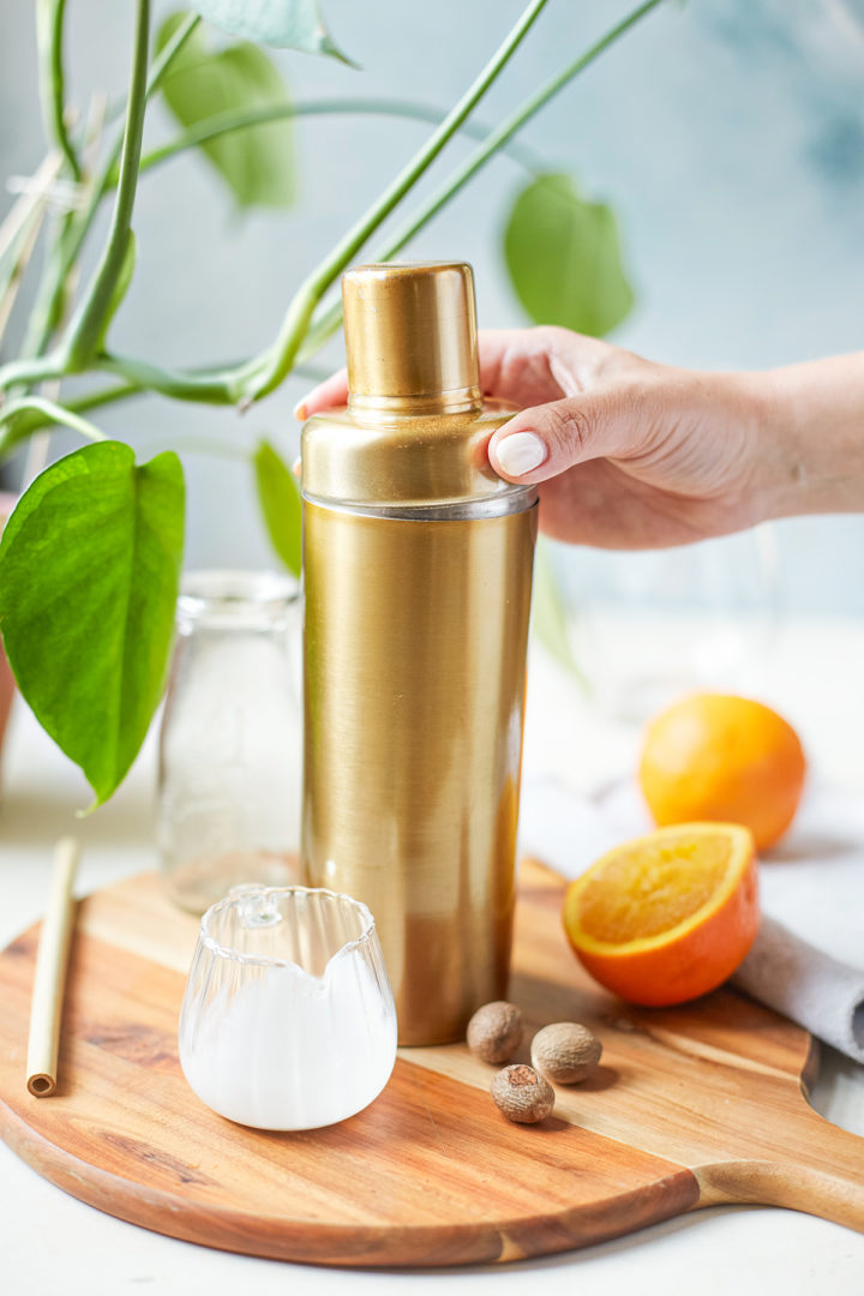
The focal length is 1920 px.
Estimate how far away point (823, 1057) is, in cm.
65.7
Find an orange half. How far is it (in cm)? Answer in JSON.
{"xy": [667, 911], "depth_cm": 65.7}
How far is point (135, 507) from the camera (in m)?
0.619
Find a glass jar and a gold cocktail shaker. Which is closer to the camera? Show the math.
Glass jar: pixel (232, 738), depth ~ 73.3 cm
Gold cocktail shaker: pixel (419, 645), depth ~ 60.0 cm
Compare the depths: 60.0 < 73.3
Closer to the camera: gold cocktail shaker
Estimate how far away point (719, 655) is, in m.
1.007
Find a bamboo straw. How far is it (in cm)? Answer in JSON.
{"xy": [51, 972], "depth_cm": 64.8}
